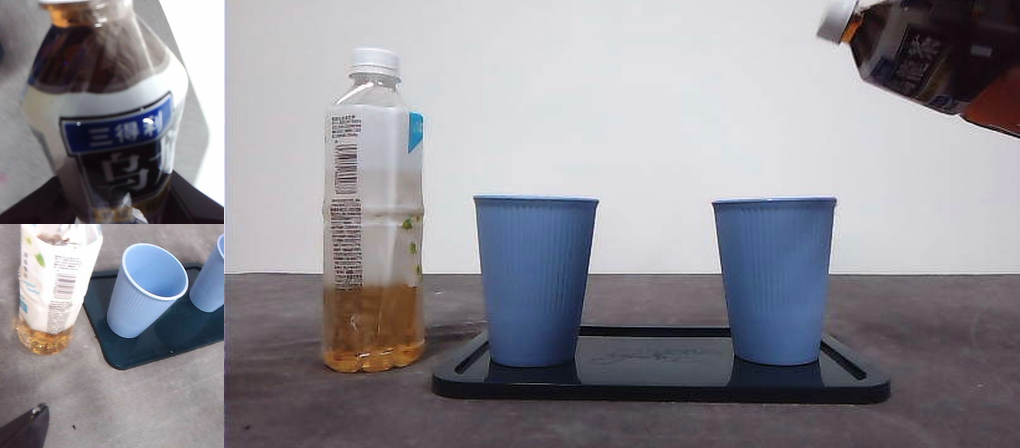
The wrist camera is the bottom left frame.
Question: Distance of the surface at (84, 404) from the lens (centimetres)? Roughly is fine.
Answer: That's 32 cm.

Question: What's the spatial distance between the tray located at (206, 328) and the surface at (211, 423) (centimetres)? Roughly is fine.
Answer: Just about 16 cm.

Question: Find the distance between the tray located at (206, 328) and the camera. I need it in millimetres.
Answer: 438 mm, roughly.

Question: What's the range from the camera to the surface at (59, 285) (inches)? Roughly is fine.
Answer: Roughly 9 in.

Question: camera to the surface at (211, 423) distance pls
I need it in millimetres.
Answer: I'd say 356 mm.

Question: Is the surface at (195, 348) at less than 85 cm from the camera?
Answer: Yep

